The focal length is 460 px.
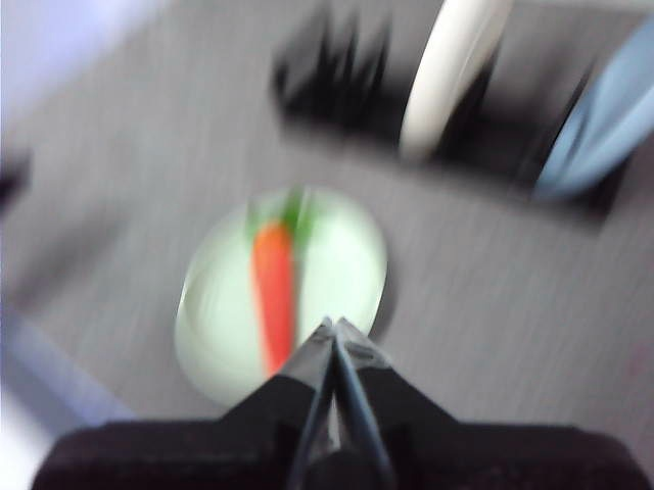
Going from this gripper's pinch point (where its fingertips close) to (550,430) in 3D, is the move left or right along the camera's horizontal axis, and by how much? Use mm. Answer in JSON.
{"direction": "right", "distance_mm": 27}

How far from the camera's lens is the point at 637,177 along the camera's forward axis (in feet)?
1.558

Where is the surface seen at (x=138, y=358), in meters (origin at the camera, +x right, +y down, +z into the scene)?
(-0.188, 0.111, 0.443)

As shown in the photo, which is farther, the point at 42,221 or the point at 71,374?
the point at 42,221

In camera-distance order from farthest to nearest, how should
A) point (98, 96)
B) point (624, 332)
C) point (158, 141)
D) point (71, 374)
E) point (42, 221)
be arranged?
point (98, 96) → point (158, 141) → point (42, 221) → point (71, 374) → point (624, 332)

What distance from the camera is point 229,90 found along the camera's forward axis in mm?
701

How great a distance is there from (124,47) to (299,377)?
90.5cm

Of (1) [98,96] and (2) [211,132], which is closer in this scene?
(2) [211,132]

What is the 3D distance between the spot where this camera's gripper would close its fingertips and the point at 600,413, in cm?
31.0

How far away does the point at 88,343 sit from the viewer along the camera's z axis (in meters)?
0.463

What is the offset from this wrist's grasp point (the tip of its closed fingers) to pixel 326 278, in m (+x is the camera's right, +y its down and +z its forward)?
(-0.009, 0.009, 0.331)

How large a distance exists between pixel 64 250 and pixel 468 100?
0.493 meters

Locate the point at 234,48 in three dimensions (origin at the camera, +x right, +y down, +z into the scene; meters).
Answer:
(-0.166, -0.323, 0.764)

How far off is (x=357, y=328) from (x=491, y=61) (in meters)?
0.323

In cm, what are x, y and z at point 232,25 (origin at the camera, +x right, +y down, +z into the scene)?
(-17.9, -38.1, 80.6)

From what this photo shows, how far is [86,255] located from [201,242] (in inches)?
5.52

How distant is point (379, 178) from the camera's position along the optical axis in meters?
0.541

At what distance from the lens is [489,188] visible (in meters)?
0.496

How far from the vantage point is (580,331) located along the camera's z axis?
38.8 centimetres

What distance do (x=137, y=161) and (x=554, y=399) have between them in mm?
572

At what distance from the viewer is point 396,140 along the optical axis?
542 millimetres

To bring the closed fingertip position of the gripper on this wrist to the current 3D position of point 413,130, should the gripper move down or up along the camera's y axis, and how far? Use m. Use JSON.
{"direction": "up", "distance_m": 0.136}

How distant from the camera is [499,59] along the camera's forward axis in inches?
24.89

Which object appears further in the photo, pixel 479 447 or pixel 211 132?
pixel 211 132

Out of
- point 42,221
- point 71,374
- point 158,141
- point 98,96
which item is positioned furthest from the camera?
point 98,96

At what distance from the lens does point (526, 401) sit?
0.361 meters
